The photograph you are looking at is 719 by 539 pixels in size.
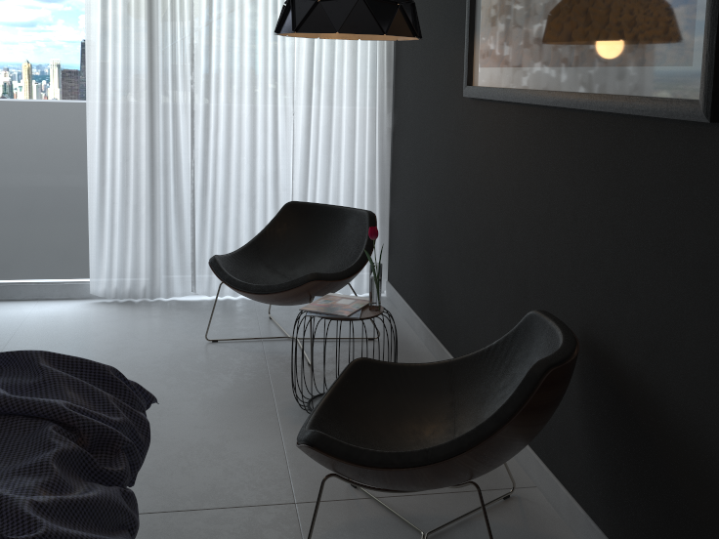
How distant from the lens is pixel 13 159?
5.18 m

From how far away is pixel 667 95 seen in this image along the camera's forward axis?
214cm

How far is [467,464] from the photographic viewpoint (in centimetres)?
228

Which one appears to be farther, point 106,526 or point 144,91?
point 144,91

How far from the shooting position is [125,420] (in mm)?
2288

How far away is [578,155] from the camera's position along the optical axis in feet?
8.82

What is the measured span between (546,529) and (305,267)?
232 centimetres

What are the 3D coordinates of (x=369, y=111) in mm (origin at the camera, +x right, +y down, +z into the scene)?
(64, -993, 5374)

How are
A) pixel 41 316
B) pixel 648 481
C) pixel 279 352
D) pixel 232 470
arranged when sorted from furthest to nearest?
pixel 41 316
pixel 279 352
pixel 232 470
pixel 648 481

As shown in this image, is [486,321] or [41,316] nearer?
[486,321]

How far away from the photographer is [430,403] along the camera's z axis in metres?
2.89

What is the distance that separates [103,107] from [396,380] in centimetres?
295

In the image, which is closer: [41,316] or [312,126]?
[41,316]

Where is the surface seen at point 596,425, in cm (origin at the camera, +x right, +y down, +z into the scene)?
(71, 47, 263)

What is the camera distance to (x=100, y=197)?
517cm

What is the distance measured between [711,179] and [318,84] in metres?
3.57

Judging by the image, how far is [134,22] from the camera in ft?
16.5

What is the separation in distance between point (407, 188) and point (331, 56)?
965 millimetres

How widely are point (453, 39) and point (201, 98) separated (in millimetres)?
1837

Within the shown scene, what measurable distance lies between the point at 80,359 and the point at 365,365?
96cm

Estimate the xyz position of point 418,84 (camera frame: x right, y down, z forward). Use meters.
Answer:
(0.33, -1.03, 4.71)

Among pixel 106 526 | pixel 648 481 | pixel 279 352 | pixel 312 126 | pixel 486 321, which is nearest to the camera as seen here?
pixel 106 526

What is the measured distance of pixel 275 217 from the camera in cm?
491
